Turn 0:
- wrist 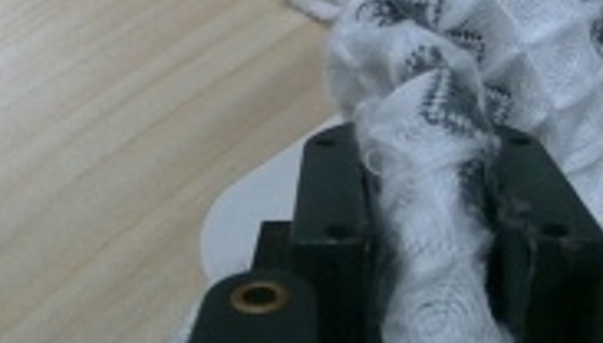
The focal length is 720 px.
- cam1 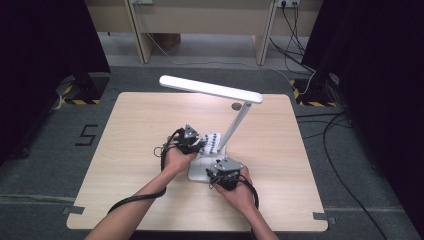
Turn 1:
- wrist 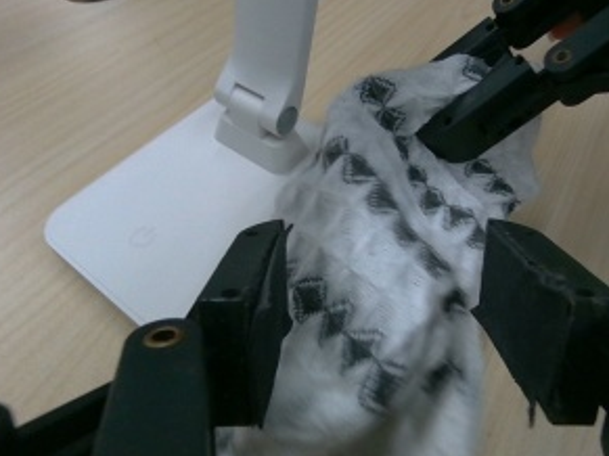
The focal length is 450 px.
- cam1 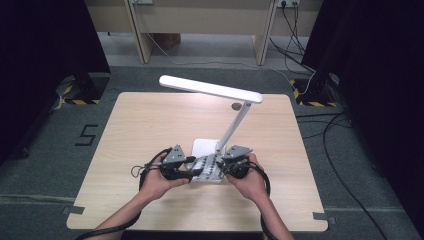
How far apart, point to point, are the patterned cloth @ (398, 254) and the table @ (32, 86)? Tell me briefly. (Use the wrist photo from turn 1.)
Estimated: 10.8 inches.
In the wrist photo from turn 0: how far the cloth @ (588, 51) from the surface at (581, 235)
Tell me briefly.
About 1.3 inches apart.
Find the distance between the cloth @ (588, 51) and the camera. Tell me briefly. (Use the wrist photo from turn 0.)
About 3.7 inches.
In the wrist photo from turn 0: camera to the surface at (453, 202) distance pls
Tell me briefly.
3.4 inches or so.
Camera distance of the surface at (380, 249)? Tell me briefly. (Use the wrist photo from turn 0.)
Depth: 3.5 inches.
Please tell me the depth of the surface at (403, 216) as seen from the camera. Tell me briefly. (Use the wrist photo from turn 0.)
About 3.4 inches.
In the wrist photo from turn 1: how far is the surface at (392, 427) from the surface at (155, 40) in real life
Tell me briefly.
12.2 inches or so.
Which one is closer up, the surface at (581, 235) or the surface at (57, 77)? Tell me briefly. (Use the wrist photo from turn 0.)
The surface at (581, 235) is nearer the lens.
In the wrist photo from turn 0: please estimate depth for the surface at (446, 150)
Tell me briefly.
I'd estimate 3.4 inches.
